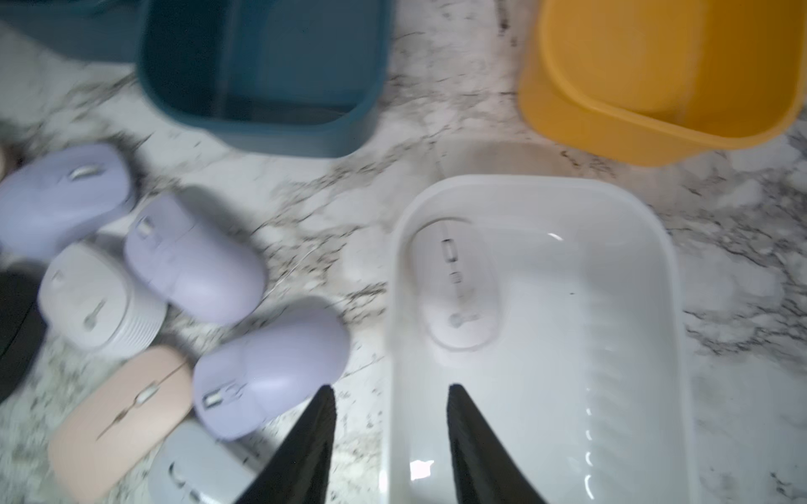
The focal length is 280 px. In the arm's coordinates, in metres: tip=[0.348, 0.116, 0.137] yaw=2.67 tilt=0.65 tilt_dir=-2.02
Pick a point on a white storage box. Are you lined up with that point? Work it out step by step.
White storage box: pixel (611, 210)
Going straight down, the gripper lands at: (398, 349)
Gap right in the picture ≈ 0.133 m
Gap up in the picture ≈ 0.087 m
Picture right, in the arm's axes = (cos(yaw), sin(yaw)) = (cos(2.67), sin(2.67)) = (-0.891, 0.454)
Picture up, in the arm's axes = (-sin(yaw), cos(yaw)) = (-0.454, -0.891)
Move = gap right × picture right + gap up × picture up = 0.133 × (-0.891, 0.454) + 0.087 × (-0.454, -0.891) = (-0.158, -0.017) m
Target = tip + move = (0.348, 0.116) + (-0.158, -0.017) = (0.190, 0.099) m
Length of the move = √((-0.158)² + (-0.017)²) = 0.159 m
Lined up (within 0.02 m)? 0.159 ≥ 0.02, so no
